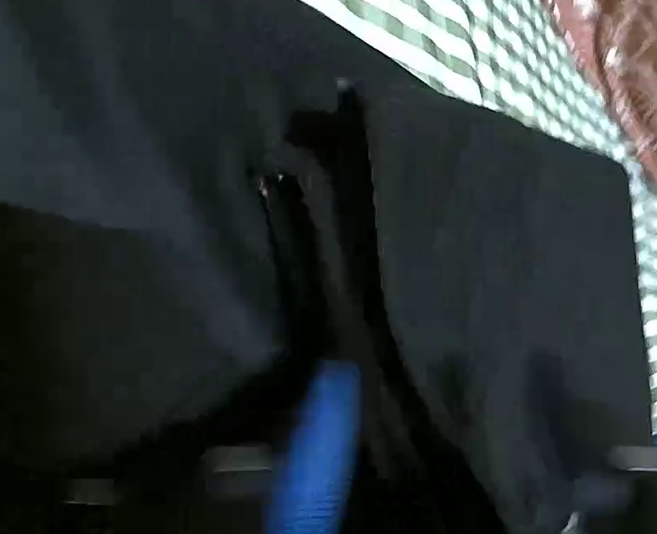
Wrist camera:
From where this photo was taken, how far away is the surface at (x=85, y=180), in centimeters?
12.6 cm.
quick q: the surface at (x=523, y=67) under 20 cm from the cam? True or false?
false
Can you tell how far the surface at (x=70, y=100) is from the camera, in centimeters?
Looks like 12.1 cm.
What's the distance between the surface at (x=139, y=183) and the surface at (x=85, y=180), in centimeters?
Straight line: 1.6 cm.
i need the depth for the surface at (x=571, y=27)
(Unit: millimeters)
433 mm, roughly.
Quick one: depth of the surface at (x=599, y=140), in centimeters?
It's roughly 46.3 cm from the lens.
